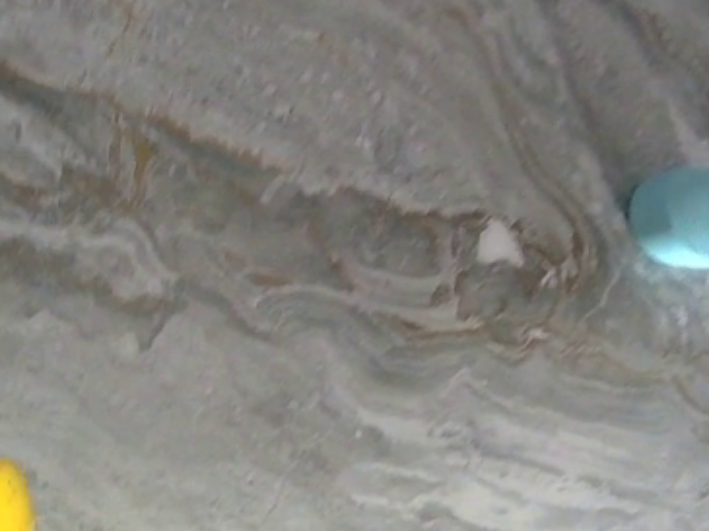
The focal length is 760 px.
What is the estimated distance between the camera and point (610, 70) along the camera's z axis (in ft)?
1.089

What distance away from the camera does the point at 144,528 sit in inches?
8.42

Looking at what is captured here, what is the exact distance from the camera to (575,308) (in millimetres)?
301

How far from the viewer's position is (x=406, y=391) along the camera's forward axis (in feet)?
0.849

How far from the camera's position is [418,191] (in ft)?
0.893

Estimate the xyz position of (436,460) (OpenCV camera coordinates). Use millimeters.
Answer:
(28, 65, 261)

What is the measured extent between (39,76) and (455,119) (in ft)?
0.475

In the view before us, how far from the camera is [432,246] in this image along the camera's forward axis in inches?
10.69

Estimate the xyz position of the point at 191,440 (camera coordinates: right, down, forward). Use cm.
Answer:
(-4.6, 4.9, 22.3)

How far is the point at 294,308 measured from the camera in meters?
0.243

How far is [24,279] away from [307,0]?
0.429 feet

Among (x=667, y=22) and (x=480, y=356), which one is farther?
(x=667, y=22)

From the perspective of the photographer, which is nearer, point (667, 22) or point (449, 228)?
point (449, 228)

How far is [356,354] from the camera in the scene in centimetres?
25.2

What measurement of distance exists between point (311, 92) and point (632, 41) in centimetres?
17.3

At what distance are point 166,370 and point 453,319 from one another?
10.2 centimetres

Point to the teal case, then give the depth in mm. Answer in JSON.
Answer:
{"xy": [684, 214], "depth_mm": 308}
